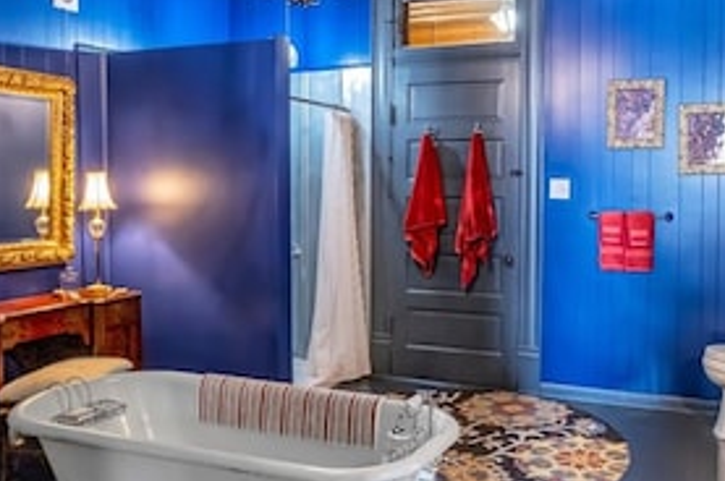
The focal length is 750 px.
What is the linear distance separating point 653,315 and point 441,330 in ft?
4.37

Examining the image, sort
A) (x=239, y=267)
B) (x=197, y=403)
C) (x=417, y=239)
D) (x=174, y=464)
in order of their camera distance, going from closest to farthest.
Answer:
1. (x=174, y=464)
2. (x=197, y=403)
3. (x=239, y=267)
4. (x=417, y=239)

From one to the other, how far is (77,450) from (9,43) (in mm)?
2326

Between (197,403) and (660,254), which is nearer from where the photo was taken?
(197,403)

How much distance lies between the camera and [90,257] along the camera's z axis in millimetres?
4376

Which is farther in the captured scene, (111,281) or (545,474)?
(111,281)

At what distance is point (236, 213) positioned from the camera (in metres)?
4.02

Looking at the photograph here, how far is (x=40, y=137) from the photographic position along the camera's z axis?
406 cm

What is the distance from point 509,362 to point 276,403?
7.44 feet

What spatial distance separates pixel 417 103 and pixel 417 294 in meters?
1.25

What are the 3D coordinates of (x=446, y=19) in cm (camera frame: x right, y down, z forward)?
(57, -146, 483)

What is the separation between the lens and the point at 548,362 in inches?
180

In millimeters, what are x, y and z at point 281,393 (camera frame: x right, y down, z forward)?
(-276, 546, 2743)

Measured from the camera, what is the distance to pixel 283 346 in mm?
3951

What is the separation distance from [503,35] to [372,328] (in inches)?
82.9

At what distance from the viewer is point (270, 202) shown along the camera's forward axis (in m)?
3.92

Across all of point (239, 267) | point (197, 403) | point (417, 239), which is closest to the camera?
point (197, 403)

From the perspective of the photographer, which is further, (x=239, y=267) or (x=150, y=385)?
(x=239, y=267)

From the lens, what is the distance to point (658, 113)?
13.6ft

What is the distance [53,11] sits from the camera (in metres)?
4.15

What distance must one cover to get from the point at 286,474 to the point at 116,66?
2.99 m

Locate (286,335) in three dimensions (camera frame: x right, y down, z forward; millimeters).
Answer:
(-372, 490, 3951)

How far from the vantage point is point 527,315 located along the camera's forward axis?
4.58m
